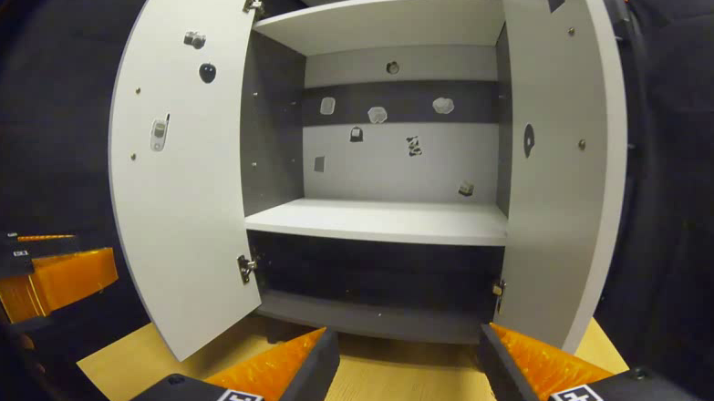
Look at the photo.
A straight line from the spot at pixel (599, 352) to the shoe cabinet at (377, 221) would be 63.8 cm long.
Looking through the camera, the spot at pixel (251, 275) is about 53.6 cm away.
The distance from the camera to the spot at pixel (366, 387) is 43.6 cm.
Relative to the camera, the shoe cabinet at (377, 221) sits at a depth of 48.9 cm.
In this image, the depth of the spot at pixel (599, 352) is roughly 40.8 cm.
The distance from the camera to the spot at pixel (269, 361) is 11.3 cm.
The z-distance from the camera to the spot at pixel (401, 280) is 64.7 cm.
